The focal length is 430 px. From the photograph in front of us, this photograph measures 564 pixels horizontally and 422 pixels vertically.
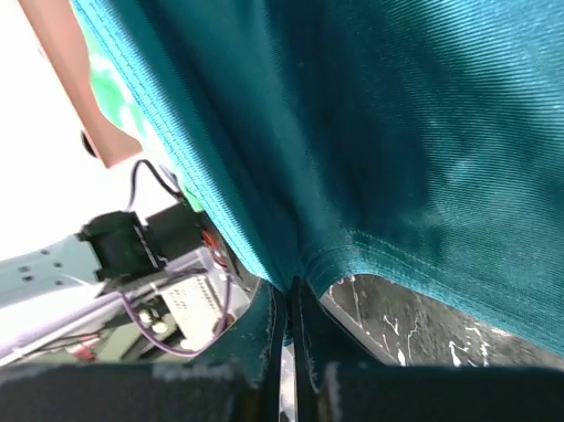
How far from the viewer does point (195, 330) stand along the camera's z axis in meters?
1.044

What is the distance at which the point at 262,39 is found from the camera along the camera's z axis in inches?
5.29

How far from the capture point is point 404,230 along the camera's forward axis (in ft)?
0.445

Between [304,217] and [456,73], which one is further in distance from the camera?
[304,217]

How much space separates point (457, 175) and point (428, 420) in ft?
0.283

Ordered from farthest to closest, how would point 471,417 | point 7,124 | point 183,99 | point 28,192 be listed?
point 28,192 → point 7,124 → point 183,99 → point 471,417

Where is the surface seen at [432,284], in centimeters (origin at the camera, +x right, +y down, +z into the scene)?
(4.7, 2.3, 13.2)

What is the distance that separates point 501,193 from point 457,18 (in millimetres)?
40

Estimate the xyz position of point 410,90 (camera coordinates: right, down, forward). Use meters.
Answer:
(0.032, -0.030, 0.108)

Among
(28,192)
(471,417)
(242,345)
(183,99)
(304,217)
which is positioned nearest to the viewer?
(471,417)

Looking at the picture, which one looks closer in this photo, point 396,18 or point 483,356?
point 396,18

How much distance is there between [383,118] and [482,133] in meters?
0.033

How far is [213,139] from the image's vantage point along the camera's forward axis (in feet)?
0.412

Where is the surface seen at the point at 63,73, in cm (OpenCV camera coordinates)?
(-24.0, -15.1, 48.4)

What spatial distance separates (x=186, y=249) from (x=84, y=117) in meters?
0.195

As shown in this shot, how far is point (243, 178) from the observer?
0.133 metres

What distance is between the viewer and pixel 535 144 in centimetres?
8.6

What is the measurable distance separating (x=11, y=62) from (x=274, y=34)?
675 mm

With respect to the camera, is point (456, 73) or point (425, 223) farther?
point (425, 223)

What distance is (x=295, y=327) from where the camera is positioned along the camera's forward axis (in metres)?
0.095

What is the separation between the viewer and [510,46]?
3.18 inches

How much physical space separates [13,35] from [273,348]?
736 mm

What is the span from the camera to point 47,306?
0.807 meters
